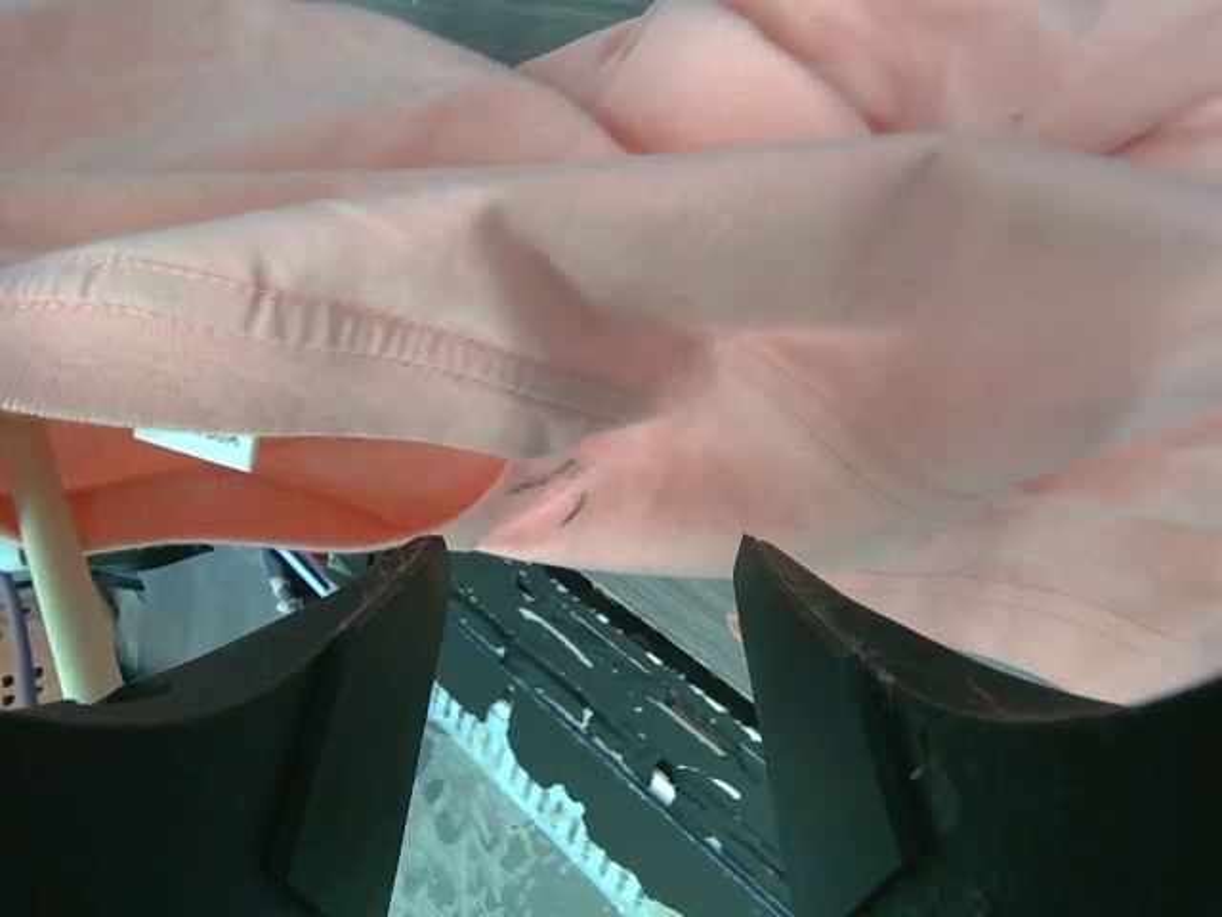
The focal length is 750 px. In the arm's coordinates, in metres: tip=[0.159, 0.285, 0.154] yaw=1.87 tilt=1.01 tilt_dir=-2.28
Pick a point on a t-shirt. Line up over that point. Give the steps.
T-shirt: pixel (802, 325)
Where the gripper would land: (742, 522)
Offset right in the picture ≈ 0.025 m
Offset up in the picture ≈ 0.047 m
Picture right, in the arm's axes = (cos(yaw), sin(yaw)) = (cos(1.87), sin(1.87)) = (-0.295, 0.956)
Picture up, in the arm's axes = (-sin(yaw), cos(yaw)) = (-0.956, -0.295)
Move = offset right · picture right + offset up · picture up = 0.025 · (-0.295, 0.956) + 0.047 · (-0.956, -0.295) = (-0.052, 0.010) m
Goal = tip + move = (0.159, 0.285) + (-0.052, 0.010) = (0.107, 0.295) m
Length of the move = √((-0.052)² + 0.010²) = 0.053 m
Lined up already (within 0.02 m)? 0.053 ≥ 0.02, so no
